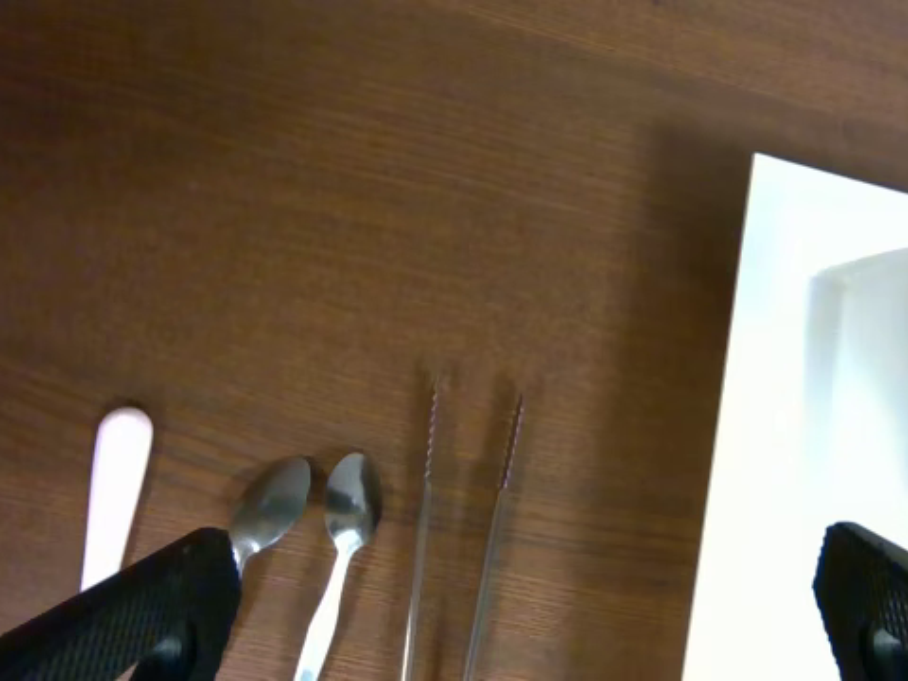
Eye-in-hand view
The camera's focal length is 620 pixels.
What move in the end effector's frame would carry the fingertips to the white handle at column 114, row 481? left 7.2in, down 4.0in and forward 5.6in
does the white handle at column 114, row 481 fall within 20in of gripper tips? yes
